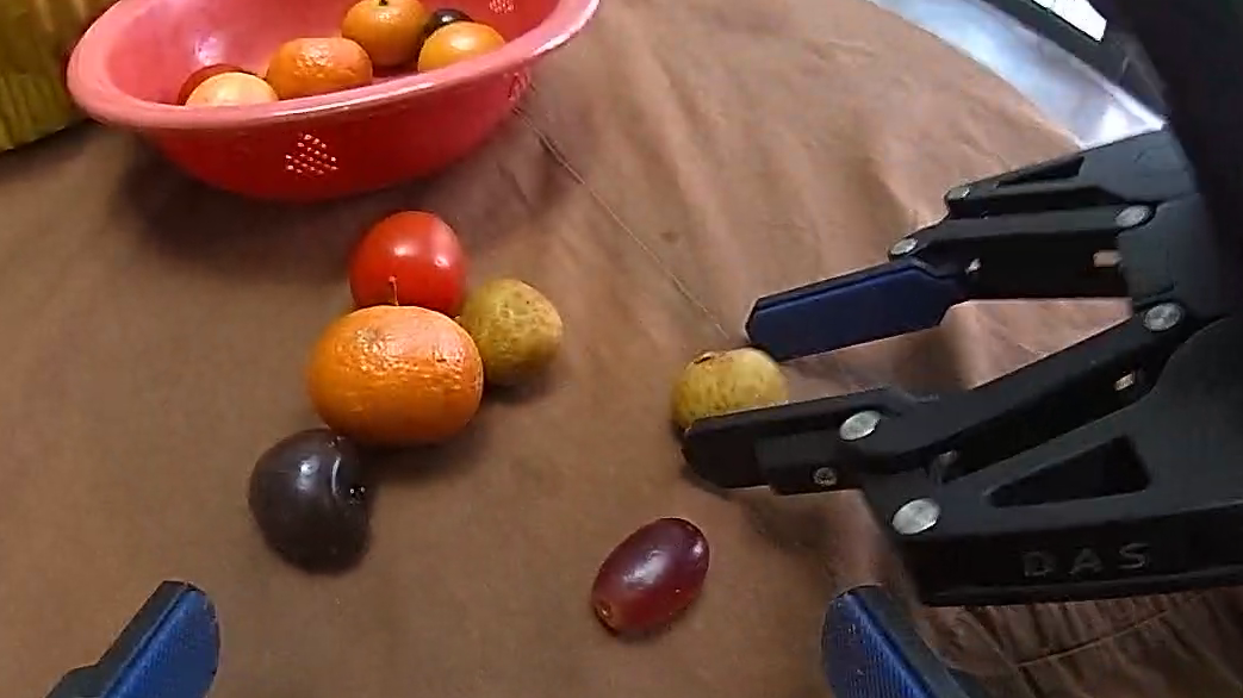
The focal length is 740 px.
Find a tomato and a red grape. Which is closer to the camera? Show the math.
Tomato: at (410, 261), depth ≈ 18.5 cm
Red grape: at (651, 578), depth ≈ 14.2 cm
Compare the depths: 14.2 < 18.5
Closer to the camera: red grape
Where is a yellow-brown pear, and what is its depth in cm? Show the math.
Location: (514, 331)
Endpoints: (490, 280), (536, 374)
Size in the image = √((536 - 490)² + (374 - 280)²) = 105 px
Physical size ≈ 2.6 cm
Depth = focal length · physical size / size in the image = 740 · 2.6 / 105 = 18.3 cm
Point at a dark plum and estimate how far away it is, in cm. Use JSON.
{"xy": [311, 502], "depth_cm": 14.9}
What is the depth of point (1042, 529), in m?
0.081
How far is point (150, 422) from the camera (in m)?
0.182
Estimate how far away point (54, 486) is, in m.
0.167
